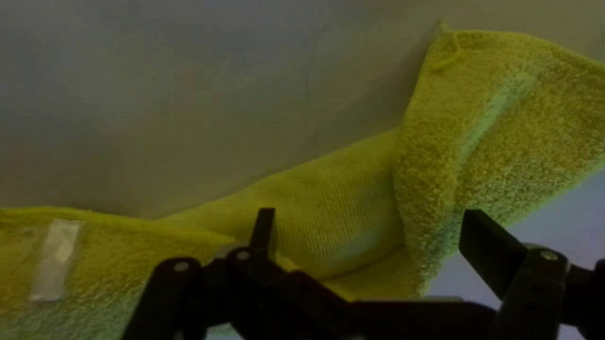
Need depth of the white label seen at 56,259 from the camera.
159mm

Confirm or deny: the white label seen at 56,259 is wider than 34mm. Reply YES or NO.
NO

